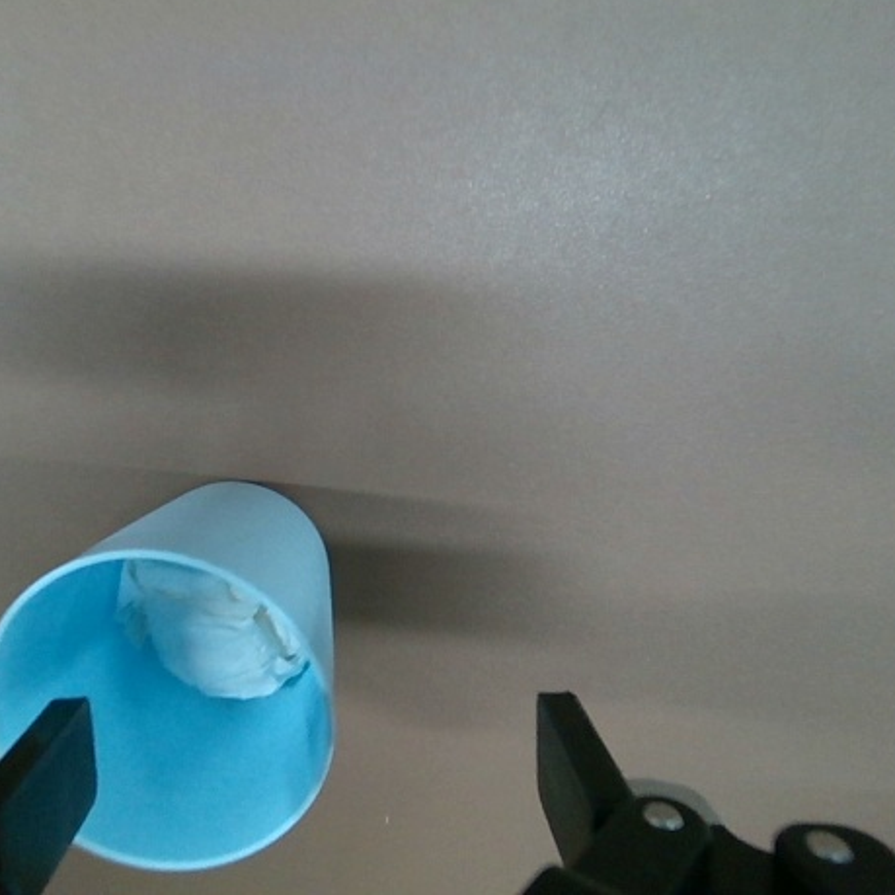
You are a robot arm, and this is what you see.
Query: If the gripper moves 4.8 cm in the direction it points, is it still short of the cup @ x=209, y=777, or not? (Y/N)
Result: N.
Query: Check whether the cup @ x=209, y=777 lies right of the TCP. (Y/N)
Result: N.
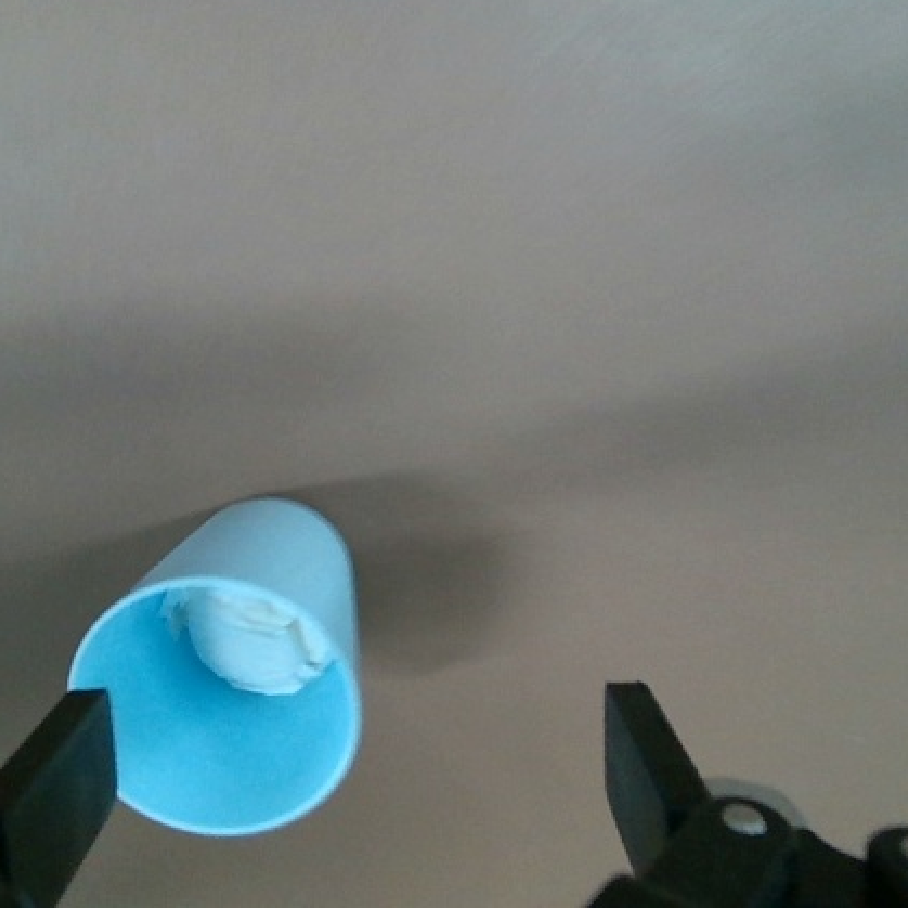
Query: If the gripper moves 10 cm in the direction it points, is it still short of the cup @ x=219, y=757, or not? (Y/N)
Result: N.
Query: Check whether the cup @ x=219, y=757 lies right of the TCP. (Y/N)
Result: N.
